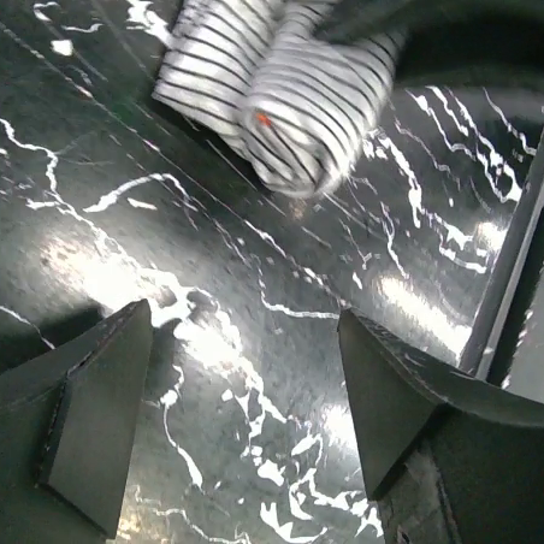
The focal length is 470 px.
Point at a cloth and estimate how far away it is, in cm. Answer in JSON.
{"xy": [293, 99], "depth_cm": 17.0}
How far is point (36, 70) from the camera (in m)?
0.169
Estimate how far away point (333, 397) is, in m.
0.226
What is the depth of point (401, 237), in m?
0.254
